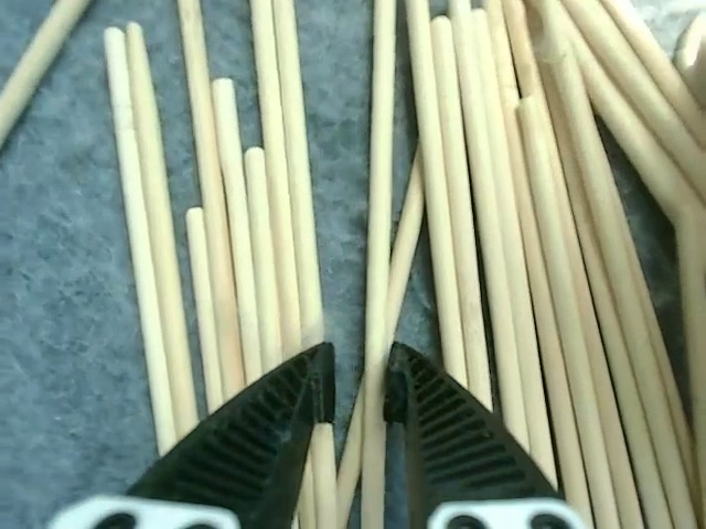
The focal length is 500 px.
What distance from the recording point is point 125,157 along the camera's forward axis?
0.415ft

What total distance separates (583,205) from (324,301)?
7.2 centimetres

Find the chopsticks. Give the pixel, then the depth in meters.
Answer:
(452, 222), 0.130 meters

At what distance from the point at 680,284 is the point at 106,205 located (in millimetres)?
152

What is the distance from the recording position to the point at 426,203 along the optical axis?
0.133 m

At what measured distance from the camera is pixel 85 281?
131mm

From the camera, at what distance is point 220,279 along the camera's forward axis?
0.125m

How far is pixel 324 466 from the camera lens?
0.428 feet

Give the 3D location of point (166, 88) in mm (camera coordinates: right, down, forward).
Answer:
(-53, -47, 132)

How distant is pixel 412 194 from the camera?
0.131 meters

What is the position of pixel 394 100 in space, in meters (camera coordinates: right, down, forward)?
(0.008, -0.044, 0.134)

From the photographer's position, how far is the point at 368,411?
5.12 inches

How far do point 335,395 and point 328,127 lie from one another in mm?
72

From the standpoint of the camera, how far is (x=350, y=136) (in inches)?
5.25

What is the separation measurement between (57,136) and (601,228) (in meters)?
0.143
